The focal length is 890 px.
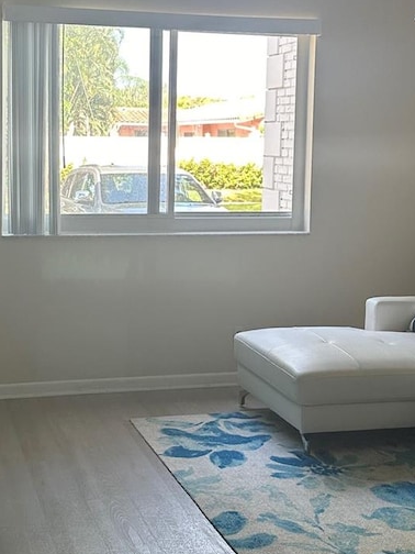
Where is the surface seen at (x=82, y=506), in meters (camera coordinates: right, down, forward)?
(-0.49, 0.89, 3.53)

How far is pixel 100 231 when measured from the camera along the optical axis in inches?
202

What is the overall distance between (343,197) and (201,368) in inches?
53.2

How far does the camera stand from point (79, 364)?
5.09 m

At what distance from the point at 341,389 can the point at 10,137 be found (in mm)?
2222

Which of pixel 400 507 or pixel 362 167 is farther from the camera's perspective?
pixel 362 167

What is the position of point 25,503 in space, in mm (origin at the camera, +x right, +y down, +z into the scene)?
(-716, 890, 3547)

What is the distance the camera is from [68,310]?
5026 millimetres

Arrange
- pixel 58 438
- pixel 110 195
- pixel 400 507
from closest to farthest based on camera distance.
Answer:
pixel 400 507 < pixel 58 438 < pixel 110 195

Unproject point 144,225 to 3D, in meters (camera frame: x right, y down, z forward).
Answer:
(-0.37, -0.30, 5.21)

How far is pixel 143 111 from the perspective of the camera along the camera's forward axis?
16.7 feet

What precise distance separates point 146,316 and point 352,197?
4.83 ft

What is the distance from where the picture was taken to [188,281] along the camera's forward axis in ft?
17.2

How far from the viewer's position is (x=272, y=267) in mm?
5393

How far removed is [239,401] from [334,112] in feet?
6.00

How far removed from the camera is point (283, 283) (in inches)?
214

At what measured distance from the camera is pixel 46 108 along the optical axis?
15.8 ft

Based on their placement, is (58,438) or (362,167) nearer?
(58,438)

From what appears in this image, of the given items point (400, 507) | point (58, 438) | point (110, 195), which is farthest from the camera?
point (110, 195)

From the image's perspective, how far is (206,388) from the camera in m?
5.29

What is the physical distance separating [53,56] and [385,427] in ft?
8.56

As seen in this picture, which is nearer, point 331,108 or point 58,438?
point 58,438

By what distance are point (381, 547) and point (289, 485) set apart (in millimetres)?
604
